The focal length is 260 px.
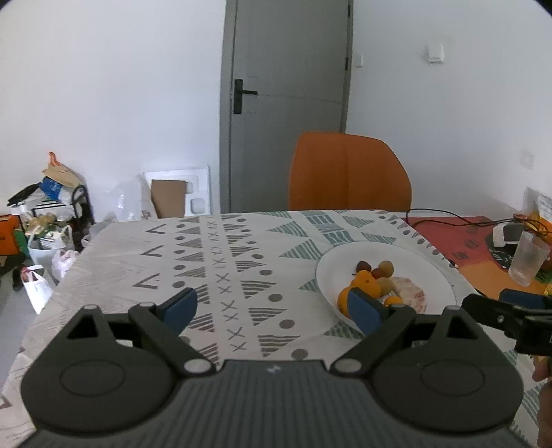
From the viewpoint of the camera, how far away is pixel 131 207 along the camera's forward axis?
1.41m

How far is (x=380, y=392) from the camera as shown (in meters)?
0.05

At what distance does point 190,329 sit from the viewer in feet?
0.89

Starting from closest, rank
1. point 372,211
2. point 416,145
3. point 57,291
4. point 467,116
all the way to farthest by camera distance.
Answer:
1. point 57,291
2. point 372,211
3. point 467,116
4. point 416,145

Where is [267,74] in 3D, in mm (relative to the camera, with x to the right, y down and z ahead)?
(-43, -996, 1423)

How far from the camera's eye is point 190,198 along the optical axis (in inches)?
65.47

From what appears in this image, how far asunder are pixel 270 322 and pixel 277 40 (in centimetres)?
168.3

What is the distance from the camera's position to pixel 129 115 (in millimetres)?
1335

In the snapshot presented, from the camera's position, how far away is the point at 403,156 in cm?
116.8

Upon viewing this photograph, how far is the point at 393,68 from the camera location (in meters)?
1.09

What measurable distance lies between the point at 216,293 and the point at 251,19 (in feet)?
5.50

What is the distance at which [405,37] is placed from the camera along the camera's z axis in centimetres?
91.9

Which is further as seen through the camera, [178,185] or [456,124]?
[178,185]

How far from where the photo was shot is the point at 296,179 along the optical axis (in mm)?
739

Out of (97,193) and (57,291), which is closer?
(57,291)

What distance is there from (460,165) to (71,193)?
2.12 metres

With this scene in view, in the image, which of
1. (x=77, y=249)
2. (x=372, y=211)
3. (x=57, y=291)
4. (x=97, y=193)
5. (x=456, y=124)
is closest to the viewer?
(x=57, y=291)

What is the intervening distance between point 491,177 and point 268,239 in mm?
850

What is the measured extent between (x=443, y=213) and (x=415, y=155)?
1.725ft

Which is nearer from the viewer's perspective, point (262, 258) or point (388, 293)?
point (388, 293)

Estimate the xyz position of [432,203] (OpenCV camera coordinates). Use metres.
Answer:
(0.720, -0.126, 1.008)

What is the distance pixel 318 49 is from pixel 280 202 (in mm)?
1146

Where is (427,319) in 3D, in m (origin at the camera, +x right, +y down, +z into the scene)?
(0.059, 0.035, 0.083)
